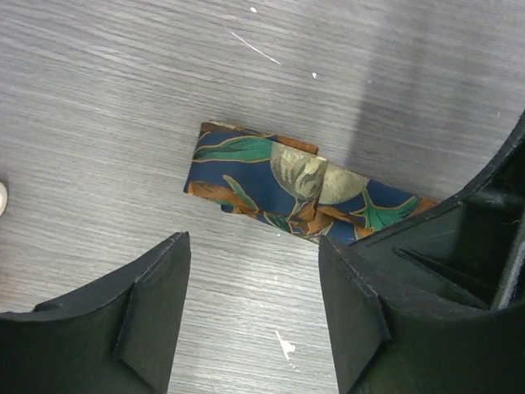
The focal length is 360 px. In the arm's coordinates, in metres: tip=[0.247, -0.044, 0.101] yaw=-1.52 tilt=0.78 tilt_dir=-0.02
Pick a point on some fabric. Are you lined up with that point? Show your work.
Fabric: pixel (260, 172)
Spot straight below the gripper: (248, 219)
Offset right in the picture ≈ 0.006 m
Offset up in the picture ≈ 0.028 m
Picture right, in the arm's axes = (cos(yaw), sin(yaw)) = (cos(-1.52), sin(-1.52)) = (0.051, -0.999)
Picture up, in the arm's axes = (-sin(yaw), cos(yaw)) = (0.999, 0.051)
Move = offset right × picture right + offset up × picture up = 0.006 × (0.051, -0.999) + 0.028 × (0.999, 0.051) = (0.028, -0.005) m
Target = tip + move = (0.247, -0.044) + (0.028, -0.005) = (0.275, -0.049) m
Length of the move = √(0.028² + (-0.005)²) = 0.028 m
Lined up (within 0.02 m)? 0.028 ≥ 0.02, so no
